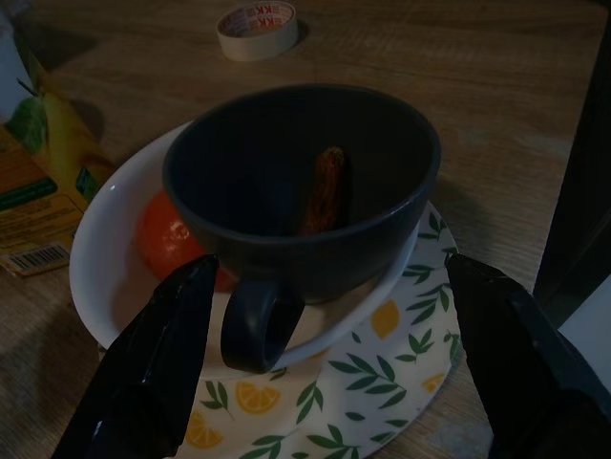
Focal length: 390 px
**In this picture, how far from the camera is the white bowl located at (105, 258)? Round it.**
7 inches

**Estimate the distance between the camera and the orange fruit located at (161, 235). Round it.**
7 inches

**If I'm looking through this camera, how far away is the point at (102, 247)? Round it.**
7 inches

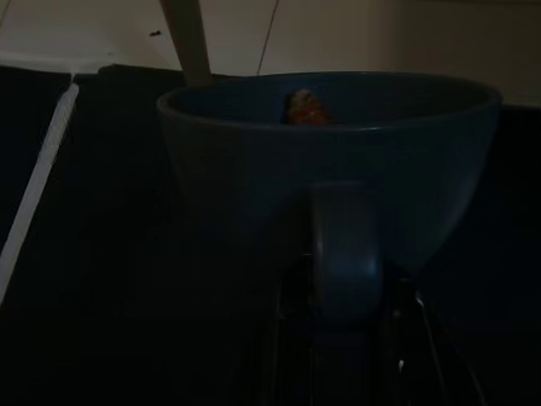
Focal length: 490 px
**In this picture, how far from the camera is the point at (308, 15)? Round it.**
35 inches

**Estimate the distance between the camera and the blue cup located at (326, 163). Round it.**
4 inches

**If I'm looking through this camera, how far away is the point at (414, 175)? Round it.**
4 inches

